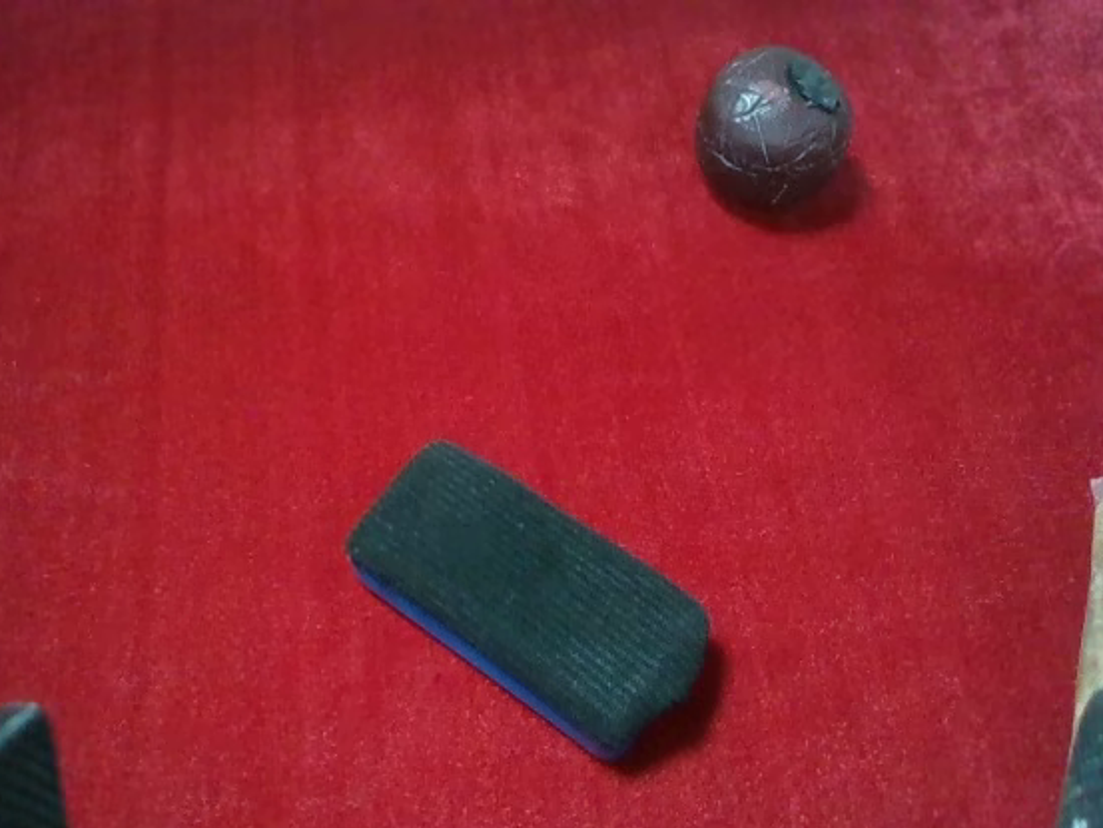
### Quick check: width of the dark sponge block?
~5.5 centimeters

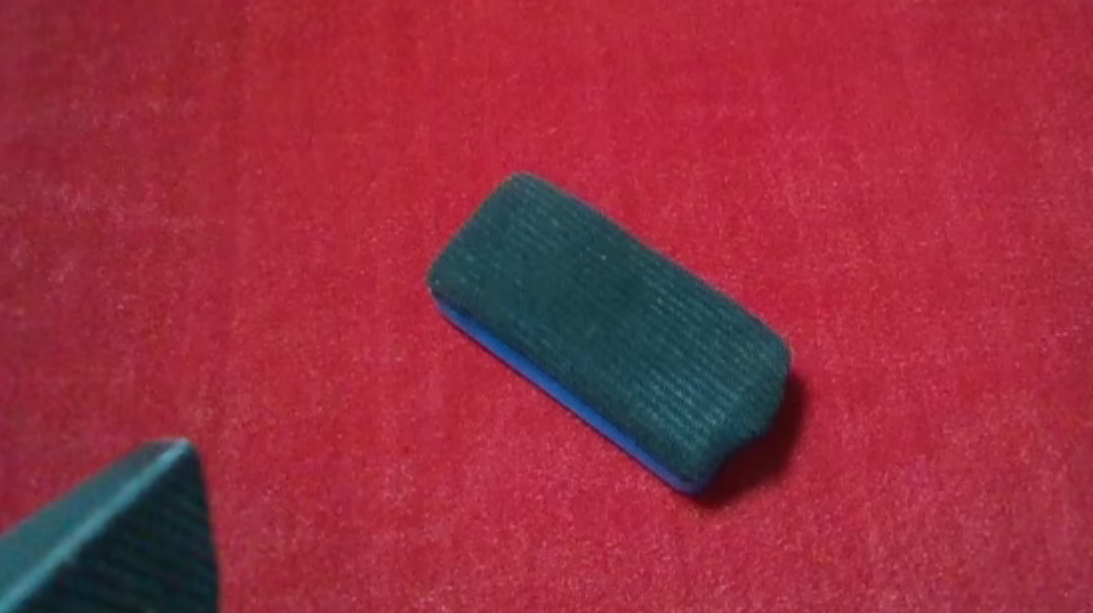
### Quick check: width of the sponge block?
~5.5 centimeters

